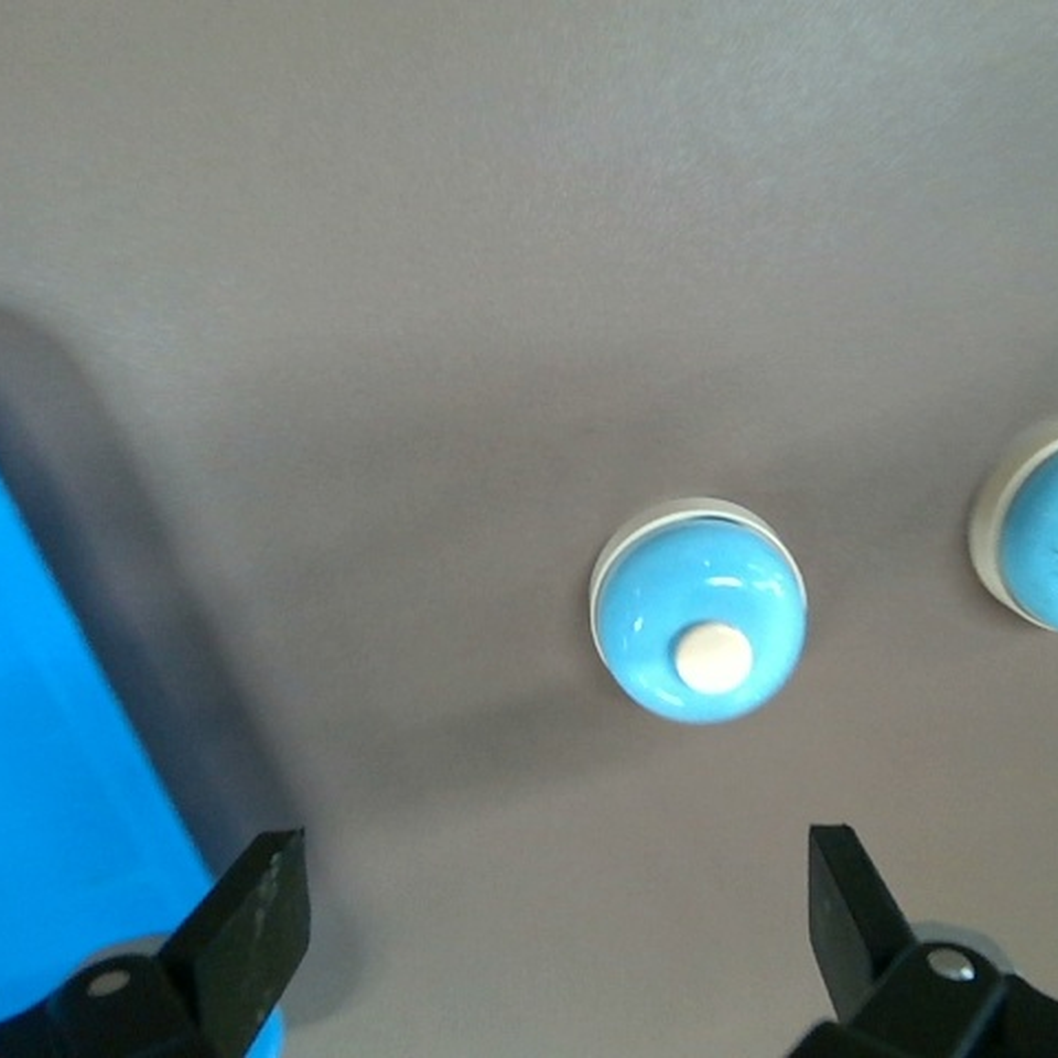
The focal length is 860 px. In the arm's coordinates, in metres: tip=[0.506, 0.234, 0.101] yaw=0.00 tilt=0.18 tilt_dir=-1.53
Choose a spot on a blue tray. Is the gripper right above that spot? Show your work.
Blue tray: pixel (51, 854)
Where the gripper would land: (571, 626)
Error right in the picture ≈ -0.173 m
Error up in the picture ≈ -0.077 m
Picture right, in the arm's axes = (cos(yaw), sin(yaw)) = (cos(0.00), sin(0.00)) = (1.000, 0.000)
Picture up, in the arm's axes = (-sin(yaw), cos(yaw)) = (0.000, 1.000)
Move = error right × picture right + error up × picture up = -0.173 × (1.000, 0.000) + (-0.077) × (0.000, 1.000) = (-0.173, -0.077) m
New position = tip + move = (0.506, 0.234) + (-0.173, -0.077) = (0.333, 0.157) m
Length of the move = √((-0.173)² + (-0.077)²) = 0.189 m
Lined up (within 0.02 m)? 0.189 ≥ 0.02, so no
